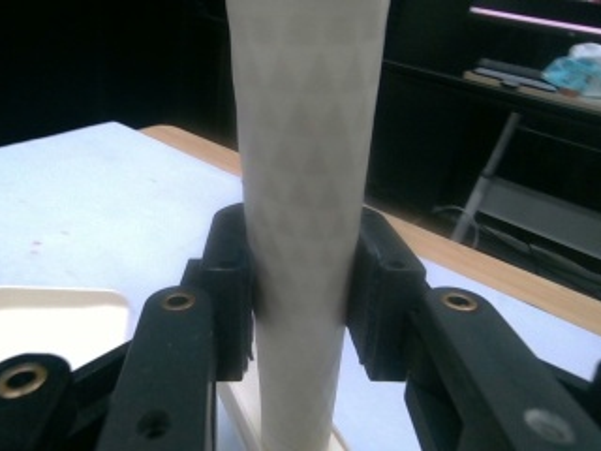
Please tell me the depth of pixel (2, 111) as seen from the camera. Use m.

1.02 m

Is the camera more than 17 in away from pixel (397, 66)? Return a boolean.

True

